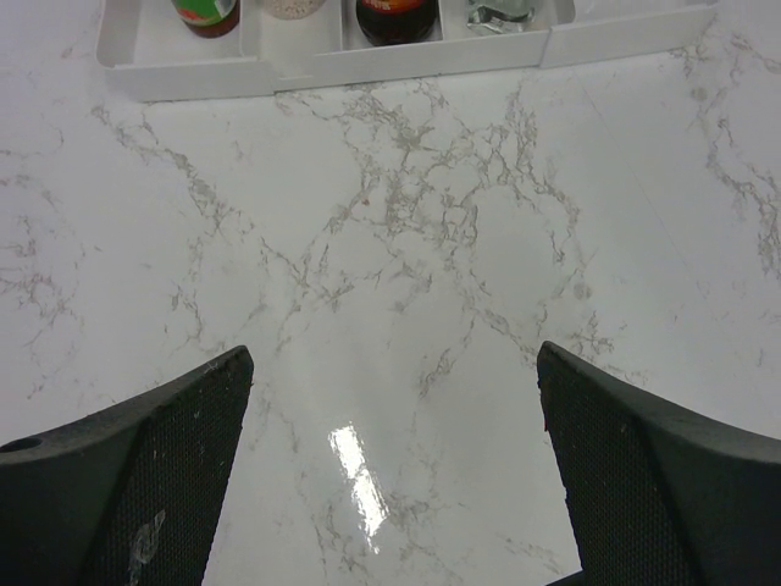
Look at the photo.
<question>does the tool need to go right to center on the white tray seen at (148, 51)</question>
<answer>No.</answer>
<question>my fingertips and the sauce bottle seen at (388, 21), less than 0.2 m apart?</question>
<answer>No.</answer>
